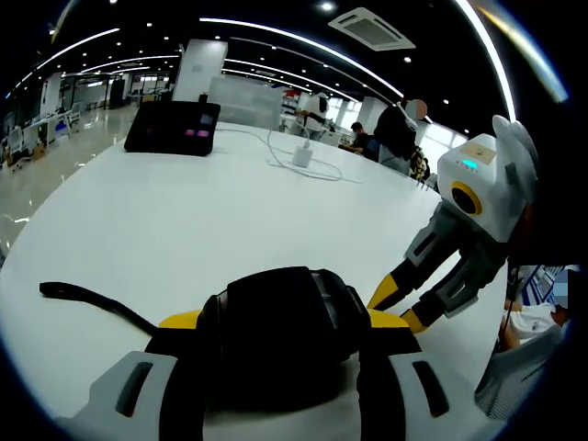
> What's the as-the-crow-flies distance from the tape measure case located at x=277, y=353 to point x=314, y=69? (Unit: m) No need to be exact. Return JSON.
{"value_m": 6.42}
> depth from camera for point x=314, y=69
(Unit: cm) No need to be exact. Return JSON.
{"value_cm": 439}
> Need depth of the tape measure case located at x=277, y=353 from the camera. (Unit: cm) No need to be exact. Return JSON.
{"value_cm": 7}
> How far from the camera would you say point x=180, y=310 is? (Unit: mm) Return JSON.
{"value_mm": 125}
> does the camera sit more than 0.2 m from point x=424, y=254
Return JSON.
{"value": false}
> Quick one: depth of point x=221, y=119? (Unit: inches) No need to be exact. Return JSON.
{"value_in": 37}
